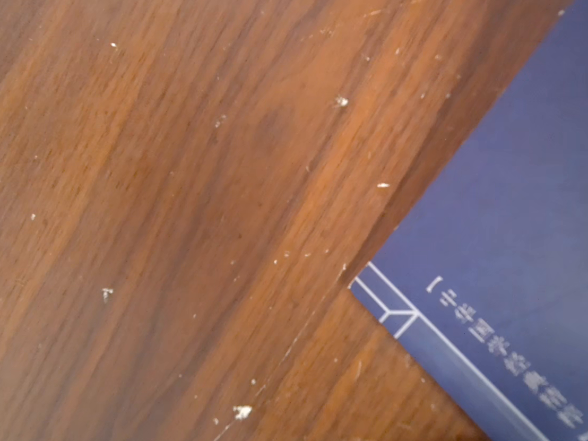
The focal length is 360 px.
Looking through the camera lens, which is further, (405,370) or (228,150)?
(228,150)

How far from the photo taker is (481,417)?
86 mm

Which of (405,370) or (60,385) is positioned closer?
(405,370)

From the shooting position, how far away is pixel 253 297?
0.381ft

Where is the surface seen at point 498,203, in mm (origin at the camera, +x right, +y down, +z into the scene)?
(54, -4, 90)

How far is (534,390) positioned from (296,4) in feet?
0.418

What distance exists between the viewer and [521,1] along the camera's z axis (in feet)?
0.317

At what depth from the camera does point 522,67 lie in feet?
0.304

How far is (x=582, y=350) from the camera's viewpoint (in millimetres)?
78

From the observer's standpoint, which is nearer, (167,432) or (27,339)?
(167,432)

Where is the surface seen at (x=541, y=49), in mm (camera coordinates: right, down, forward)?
(65, -42, 91)

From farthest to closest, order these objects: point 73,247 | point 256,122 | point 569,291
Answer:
point 73,247 → point 256,122 → point 569,291

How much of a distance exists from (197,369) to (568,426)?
10.7cm

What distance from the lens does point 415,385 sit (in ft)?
0.312

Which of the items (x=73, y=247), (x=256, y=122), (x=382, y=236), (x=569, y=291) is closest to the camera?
(x=569, y=291)

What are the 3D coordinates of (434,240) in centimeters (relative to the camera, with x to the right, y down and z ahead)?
(3.9, 0.5, 9.5)

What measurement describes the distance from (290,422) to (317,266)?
4.6 cm

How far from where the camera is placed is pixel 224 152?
0.415 feet

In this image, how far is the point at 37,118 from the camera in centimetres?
16.0

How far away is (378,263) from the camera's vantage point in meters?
0.101

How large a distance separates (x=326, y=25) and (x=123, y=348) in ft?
0.412

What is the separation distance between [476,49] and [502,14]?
11 millimetres

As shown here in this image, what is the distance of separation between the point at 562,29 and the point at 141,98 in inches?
5.37
